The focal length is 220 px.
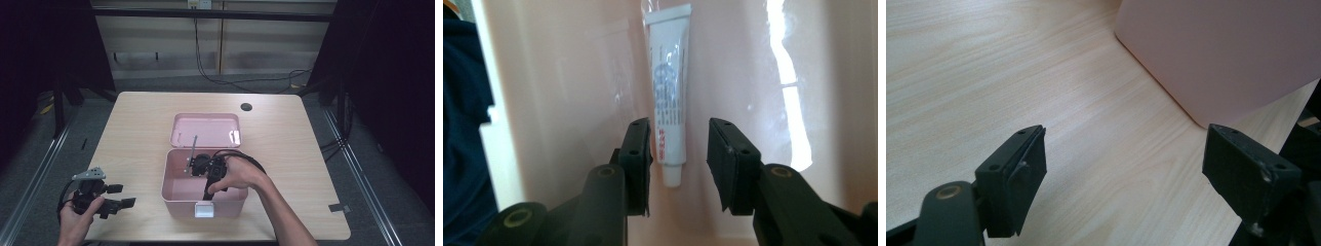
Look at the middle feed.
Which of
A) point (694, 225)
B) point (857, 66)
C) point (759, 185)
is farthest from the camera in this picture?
point (694, 225)

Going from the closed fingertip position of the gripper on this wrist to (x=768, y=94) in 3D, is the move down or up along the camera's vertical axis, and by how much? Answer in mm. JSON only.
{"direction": "up", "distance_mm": 26}

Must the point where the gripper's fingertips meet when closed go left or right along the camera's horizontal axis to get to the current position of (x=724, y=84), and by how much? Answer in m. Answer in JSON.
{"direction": "right", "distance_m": 0.039}

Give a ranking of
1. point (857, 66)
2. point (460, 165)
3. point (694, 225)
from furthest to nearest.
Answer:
1. point (460, 165)
2. point (694, 225)
3. point (857, 66)

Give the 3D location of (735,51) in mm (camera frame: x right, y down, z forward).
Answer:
(53, -51, 159)

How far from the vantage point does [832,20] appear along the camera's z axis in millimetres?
139

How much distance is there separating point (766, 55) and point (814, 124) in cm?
5.7

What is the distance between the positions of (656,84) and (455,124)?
239 millimetres

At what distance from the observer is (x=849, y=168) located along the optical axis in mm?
149

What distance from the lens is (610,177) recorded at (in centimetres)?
6.8

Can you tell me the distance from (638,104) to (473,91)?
0.204 m

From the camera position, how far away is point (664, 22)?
157 mm

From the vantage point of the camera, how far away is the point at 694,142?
0.579 ft

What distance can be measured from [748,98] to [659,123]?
67 mm

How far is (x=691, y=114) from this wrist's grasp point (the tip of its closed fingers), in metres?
0.065

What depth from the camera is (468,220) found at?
27.5 centimetres

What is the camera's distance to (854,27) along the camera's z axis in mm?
137

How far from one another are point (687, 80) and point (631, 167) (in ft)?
0.364

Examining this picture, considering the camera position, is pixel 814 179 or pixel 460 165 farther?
pixel 460 165

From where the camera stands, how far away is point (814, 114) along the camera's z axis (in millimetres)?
150

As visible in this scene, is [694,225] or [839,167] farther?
[694,225]

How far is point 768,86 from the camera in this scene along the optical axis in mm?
156

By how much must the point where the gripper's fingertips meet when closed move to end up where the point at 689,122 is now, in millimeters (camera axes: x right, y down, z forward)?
(14, -7, 63)

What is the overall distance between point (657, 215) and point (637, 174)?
0.137 m

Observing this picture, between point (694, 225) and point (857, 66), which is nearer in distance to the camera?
point (857, 66)

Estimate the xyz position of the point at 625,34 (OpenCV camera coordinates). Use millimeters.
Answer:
(-28, -71, 178)

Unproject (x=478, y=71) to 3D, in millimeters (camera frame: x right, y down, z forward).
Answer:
(-207, -58, 252)
